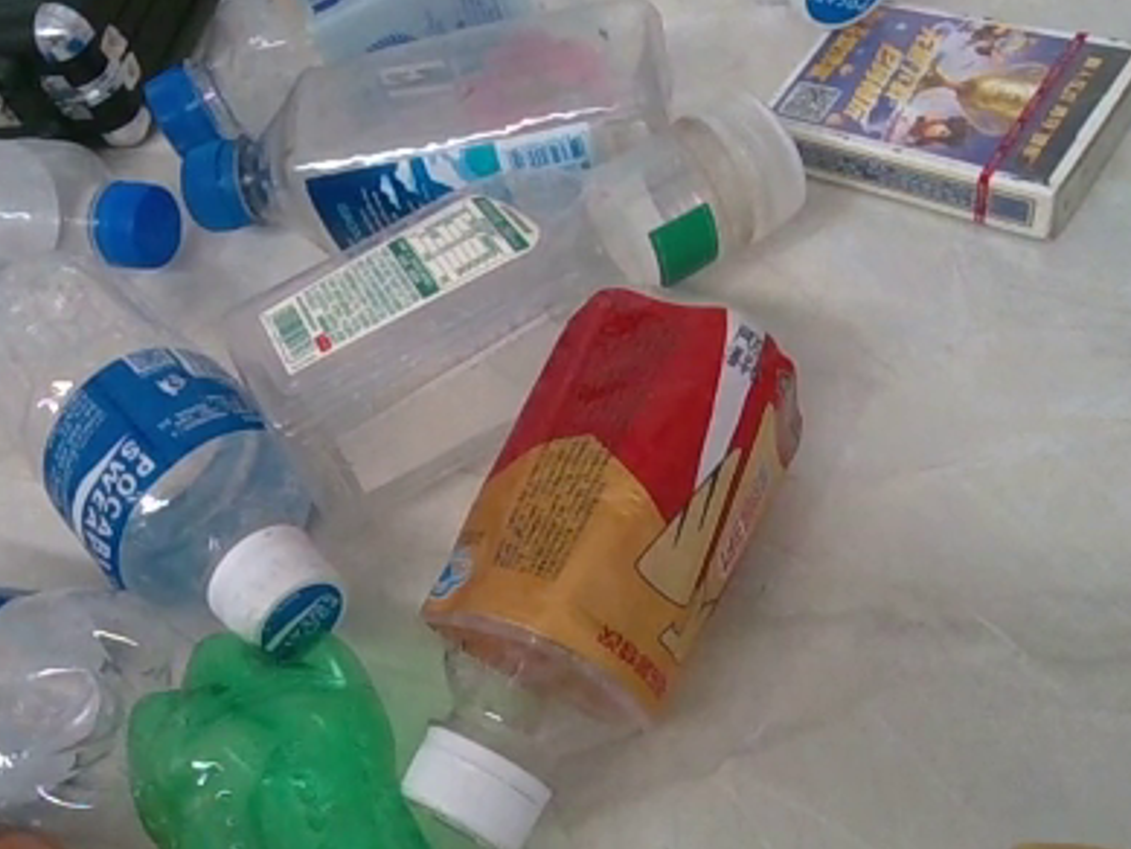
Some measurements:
Operator: How long is the small printed box at (984, 120) please?
Robot: 8.9 cm
Operator: how far away is the small printed box at (984, 120) from the camera in this shot
Robot: 31.5 cm
